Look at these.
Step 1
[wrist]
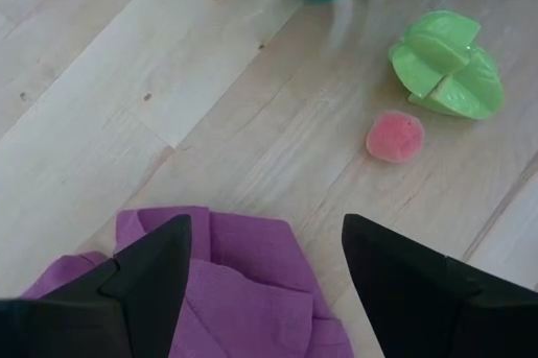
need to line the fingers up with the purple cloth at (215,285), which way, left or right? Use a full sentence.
Relative to my fingers, the purple cloth at (215,285) is on my left.
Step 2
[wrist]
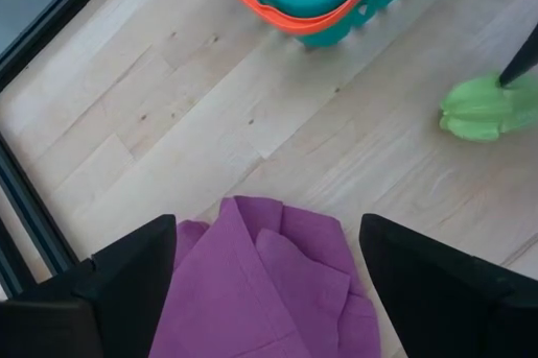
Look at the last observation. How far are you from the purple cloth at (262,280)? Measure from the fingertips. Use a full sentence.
The purple cloth at (262,280) is located 13.2 cm from the end effector's fingertips.
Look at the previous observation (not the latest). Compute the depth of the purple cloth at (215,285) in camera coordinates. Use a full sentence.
The scene depth at the purple cloth at (215,285) is 15.2 cm.
